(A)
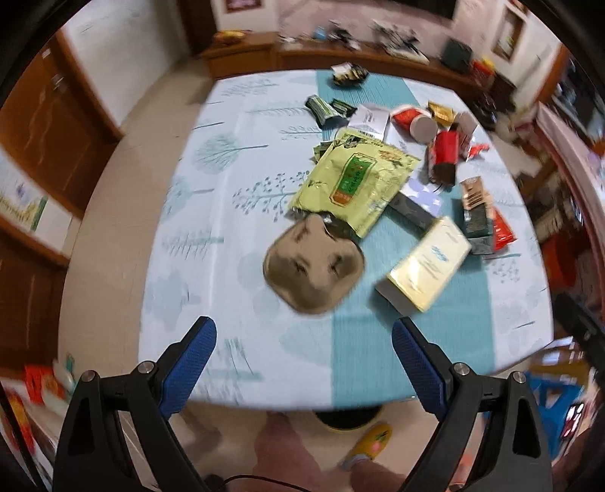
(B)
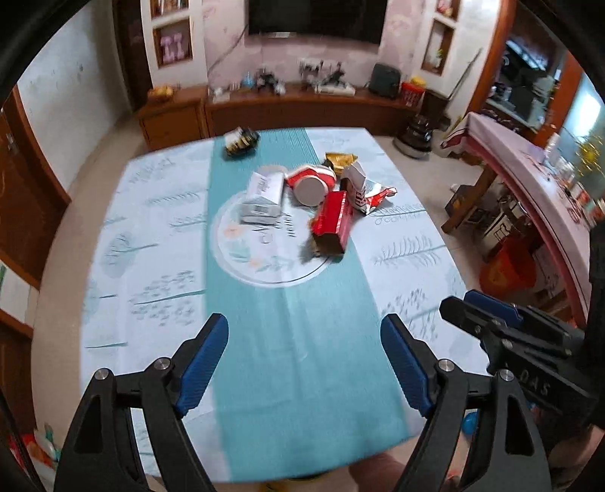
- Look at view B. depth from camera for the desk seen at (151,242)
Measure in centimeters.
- 33.3 cm
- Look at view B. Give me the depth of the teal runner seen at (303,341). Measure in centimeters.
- 27.4 cm
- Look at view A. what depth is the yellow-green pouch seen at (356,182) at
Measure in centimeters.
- 25.7 cm
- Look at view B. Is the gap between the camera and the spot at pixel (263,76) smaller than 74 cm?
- no
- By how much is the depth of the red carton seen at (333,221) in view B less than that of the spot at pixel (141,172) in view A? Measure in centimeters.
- 89.5 cm
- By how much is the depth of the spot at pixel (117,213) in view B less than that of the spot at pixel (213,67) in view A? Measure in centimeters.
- 74.1 cm
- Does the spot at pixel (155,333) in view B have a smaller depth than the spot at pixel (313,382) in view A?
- no
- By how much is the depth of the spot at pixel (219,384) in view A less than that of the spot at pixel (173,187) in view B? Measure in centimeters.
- 18.2 cm
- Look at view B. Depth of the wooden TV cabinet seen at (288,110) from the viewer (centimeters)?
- 146.4 cm
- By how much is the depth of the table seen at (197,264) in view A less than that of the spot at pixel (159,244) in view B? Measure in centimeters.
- 6.3 cm
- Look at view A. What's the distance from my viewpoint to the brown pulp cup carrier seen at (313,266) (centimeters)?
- 22.1 cm
